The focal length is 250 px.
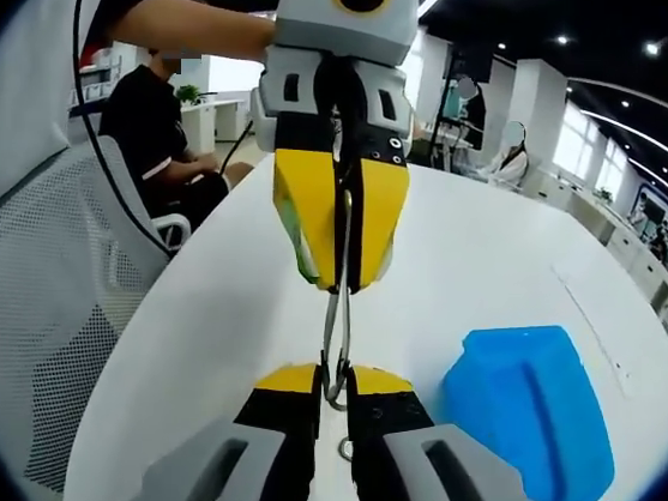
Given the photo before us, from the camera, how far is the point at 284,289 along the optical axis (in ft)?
0.769

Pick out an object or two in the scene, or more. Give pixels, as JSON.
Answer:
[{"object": "tweezers", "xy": [337, 306]}]

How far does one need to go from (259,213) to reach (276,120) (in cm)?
26.8

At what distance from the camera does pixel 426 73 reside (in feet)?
10.380

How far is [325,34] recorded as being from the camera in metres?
0.099

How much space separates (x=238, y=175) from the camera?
0.843m

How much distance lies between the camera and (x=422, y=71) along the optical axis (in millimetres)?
3157

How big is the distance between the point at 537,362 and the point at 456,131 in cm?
216.6

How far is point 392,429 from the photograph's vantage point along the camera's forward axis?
0.060 metres

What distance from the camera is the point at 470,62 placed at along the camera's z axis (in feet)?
4.109

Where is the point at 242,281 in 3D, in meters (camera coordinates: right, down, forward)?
(-0.088, 0.030, 0.235)

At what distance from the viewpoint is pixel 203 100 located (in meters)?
3.231

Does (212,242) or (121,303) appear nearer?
(121,303)

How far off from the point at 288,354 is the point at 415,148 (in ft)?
7.688

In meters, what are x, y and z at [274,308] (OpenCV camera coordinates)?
(-0.052, 0.051, 0.213)

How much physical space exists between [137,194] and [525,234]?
2.164 feet

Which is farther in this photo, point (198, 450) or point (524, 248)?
point (524, 248)

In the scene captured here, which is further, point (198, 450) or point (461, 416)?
point (461, 416)
